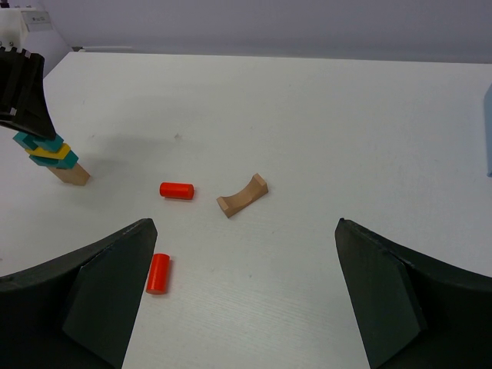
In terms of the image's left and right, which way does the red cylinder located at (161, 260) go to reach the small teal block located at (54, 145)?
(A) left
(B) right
A
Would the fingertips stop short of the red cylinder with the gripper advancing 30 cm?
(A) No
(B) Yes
A
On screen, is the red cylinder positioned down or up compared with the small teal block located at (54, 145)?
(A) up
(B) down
B
